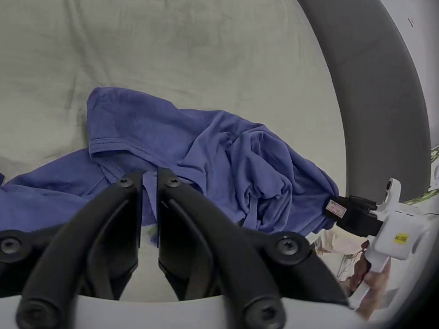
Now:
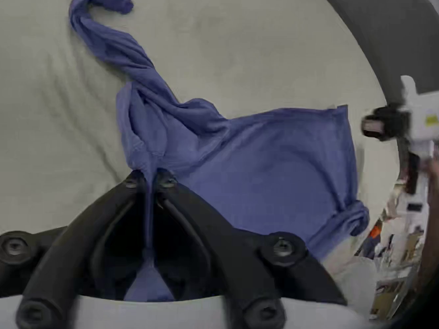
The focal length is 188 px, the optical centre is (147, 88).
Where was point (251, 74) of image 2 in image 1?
[221, 68]
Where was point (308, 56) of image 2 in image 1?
[280, 74]
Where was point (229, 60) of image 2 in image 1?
[205, 50]
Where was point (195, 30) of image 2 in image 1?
[182, 15]
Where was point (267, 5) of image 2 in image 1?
[256, 19]
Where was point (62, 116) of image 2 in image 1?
[45, 50]
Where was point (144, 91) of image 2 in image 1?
moved
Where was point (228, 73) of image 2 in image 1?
[200, 60]
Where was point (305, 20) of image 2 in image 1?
[288, 44]
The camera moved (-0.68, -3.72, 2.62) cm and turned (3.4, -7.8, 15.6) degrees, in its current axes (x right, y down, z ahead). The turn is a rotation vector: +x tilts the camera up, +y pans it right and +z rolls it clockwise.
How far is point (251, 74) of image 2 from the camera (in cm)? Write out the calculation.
Match in image 1: (221, 68)
Lens distortion: too large to triangulate
Depth ≈ 28.7 cm
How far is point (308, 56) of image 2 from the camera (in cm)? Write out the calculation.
Match in image 1: (280, 74)
Lens distortion: too large to triangulate
Depth ≈ 34.5 cm
